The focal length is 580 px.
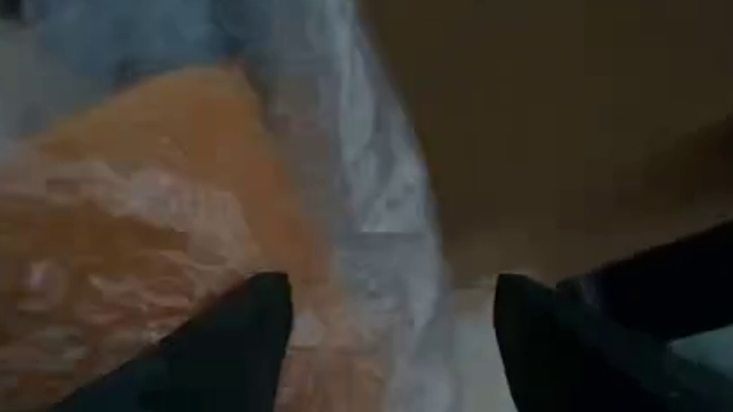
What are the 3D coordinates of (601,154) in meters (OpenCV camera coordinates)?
(0.131, -0.029, 0.330)

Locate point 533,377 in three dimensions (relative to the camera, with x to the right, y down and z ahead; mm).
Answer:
(26, 26, 90)

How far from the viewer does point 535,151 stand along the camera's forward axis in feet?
1.094

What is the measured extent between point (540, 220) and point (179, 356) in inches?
13.07

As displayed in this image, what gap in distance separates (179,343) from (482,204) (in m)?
0.309

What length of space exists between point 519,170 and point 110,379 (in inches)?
12.18

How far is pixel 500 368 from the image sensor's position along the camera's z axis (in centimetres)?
46.7

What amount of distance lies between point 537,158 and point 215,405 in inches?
11.84

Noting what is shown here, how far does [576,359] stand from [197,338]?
1.98 inches

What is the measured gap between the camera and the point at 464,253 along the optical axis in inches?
15.70

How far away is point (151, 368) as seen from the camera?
0.065 m

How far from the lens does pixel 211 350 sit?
0.230 feet

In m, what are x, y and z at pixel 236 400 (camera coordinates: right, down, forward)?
(-0.017, 0.025, 0.073)

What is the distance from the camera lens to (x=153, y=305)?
0.097 meters

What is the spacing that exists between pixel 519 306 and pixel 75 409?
0.066 m

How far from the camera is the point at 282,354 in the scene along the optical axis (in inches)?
3.99

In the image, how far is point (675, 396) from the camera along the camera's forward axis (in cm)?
6.4

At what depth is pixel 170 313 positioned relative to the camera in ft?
0.325
